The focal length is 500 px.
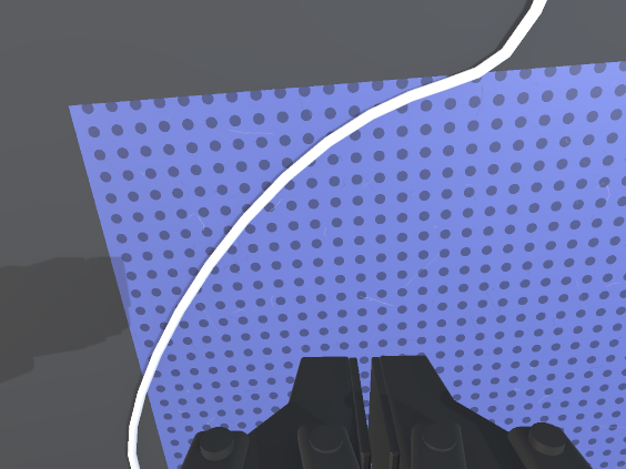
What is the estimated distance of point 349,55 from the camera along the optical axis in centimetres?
17.9

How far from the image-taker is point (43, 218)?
203 mm

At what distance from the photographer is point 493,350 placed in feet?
0.769

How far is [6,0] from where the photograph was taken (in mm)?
169

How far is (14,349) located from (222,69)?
16.2cm

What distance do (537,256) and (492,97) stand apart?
73 mm

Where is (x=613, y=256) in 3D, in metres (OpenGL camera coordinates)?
(0.128, -0.009, -0.214)

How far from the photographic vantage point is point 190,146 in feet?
0.628

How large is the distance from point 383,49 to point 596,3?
0.243 feet

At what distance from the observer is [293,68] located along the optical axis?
0.591 ft

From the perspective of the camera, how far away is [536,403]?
0.248 meters

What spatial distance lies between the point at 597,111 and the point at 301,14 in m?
0.116

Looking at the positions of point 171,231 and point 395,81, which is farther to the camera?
point 171,231

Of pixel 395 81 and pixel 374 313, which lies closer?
pixel 395 81

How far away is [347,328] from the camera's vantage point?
0.228 meters

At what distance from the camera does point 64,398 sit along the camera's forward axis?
9.57 inches

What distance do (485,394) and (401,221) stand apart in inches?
4.11

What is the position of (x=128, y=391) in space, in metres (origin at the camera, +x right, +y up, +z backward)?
(-0.089, -0.076, -0.242)

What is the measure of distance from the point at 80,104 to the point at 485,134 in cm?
15.2

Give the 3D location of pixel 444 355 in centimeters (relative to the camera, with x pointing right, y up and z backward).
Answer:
(6.2, -5.7, -23.5)
